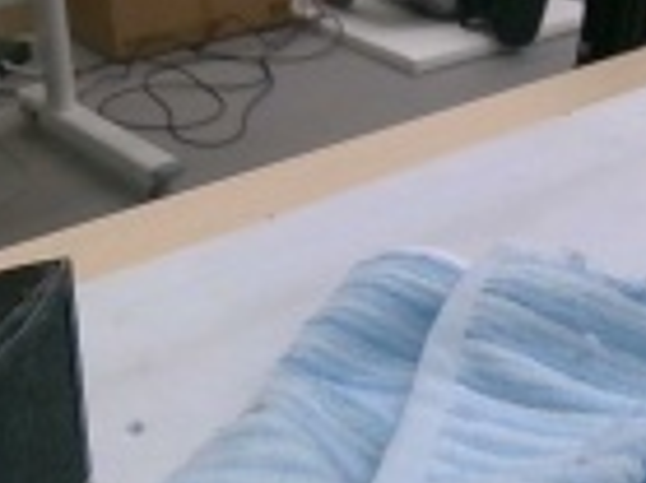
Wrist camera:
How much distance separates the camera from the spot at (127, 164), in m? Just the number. 1.911
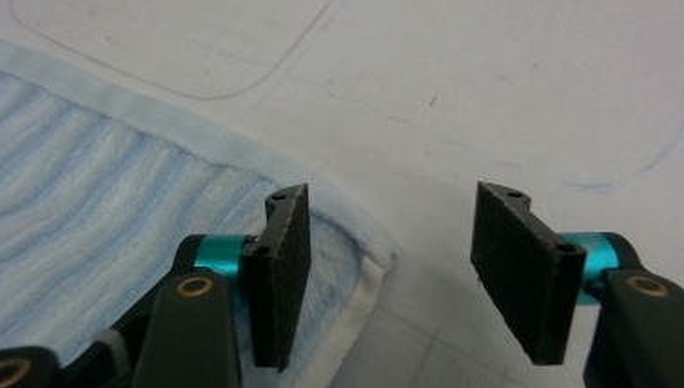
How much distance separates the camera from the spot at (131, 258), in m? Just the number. 0.124
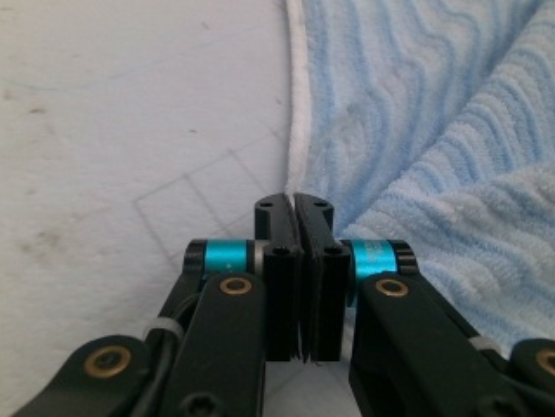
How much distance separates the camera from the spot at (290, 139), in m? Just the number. 0.147
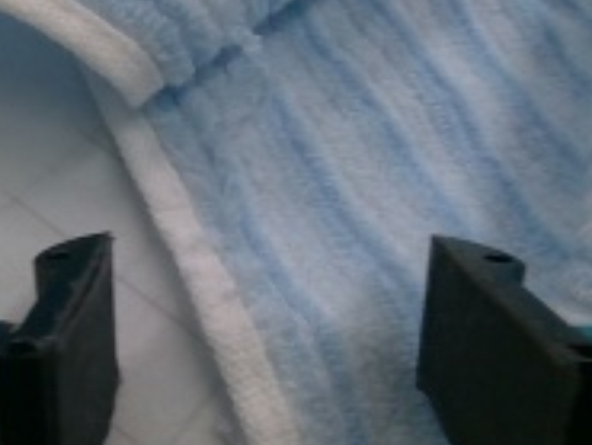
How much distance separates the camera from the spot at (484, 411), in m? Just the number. 0.083
